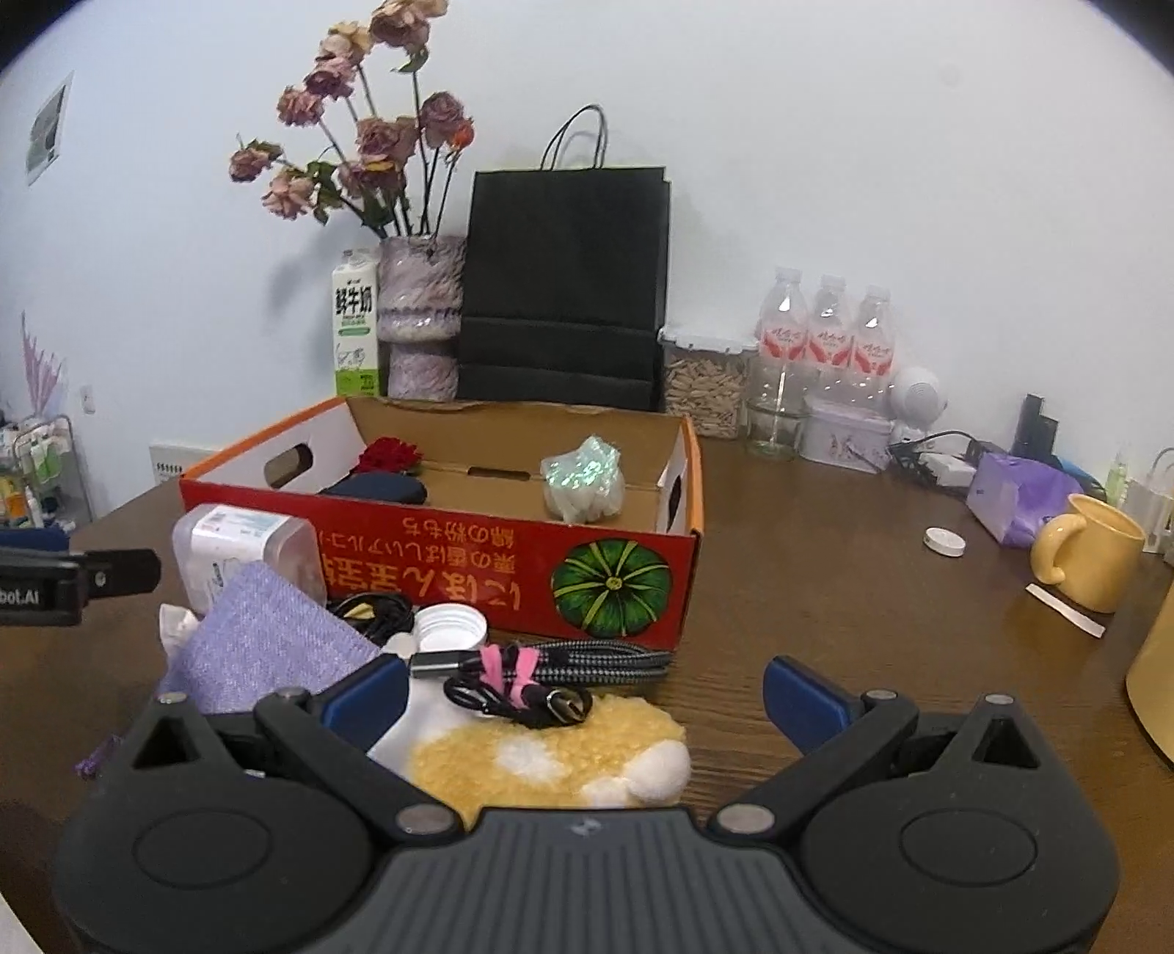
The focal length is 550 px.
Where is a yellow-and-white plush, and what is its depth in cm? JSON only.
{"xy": [542, 756], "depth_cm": 15.2}
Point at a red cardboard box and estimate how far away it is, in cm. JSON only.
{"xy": [441, 542], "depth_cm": 27.2}
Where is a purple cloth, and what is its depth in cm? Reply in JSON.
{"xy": [264, 646], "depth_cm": 21.2}
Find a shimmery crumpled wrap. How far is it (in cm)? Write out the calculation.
Position in the image: (583, 480)
Edges: (543, 487), (622, 474)
Apparent span = √((622 − 543)² + (487 − 474)²) = 80 px
Actual span ≈ 5.9 cm
Distance = focal length × actual span ÷ apparent span = 550 × 5.9 ÷ 80 = 40.6 cm
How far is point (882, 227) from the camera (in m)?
0.58
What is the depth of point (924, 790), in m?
0.05
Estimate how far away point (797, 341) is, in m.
0.63
